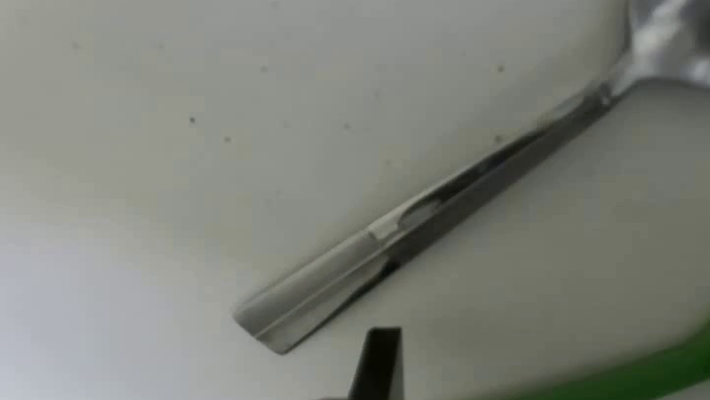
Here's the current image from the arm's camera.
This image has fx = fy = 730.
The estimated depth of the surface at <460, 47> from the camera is 0.134 m.
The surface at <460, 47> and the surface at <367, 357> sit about 0.061 m from each other.
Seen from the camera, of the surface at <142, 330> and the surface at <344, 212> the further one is the surface at <142, 330>.
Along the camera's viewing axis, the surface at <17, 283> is 0.185 m out.
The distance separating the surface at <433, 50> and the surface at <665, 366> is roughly 0.088 m.
